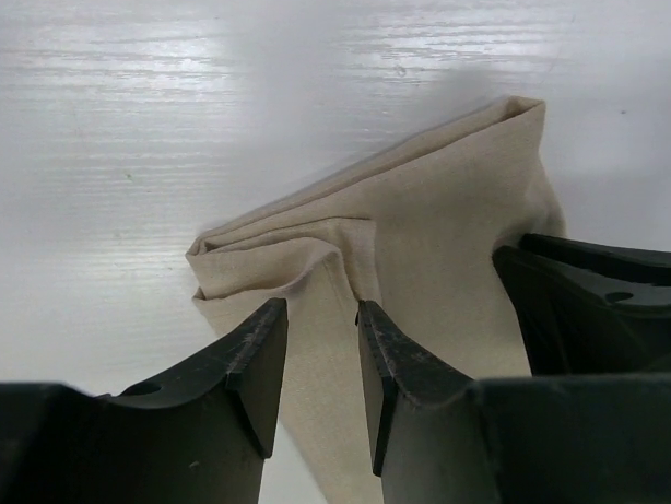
Quick one: how much further out is the surface at <99, 316> than the surface at <621, 278>? Answer: Roughly 39 millimeters.
Quick one: how much further out is the surface at <122, 273> than the surface at <231, 455>? Answer: Roughly 97 millimeters.
What distance separates the surface at <156, 130> from the camera? Answer: Roughly 173 millimeters.
Estimate the distance that separates the surface at <621, 278> and the surface at <231, 455>. Answer: Roughly 154 millimeters.
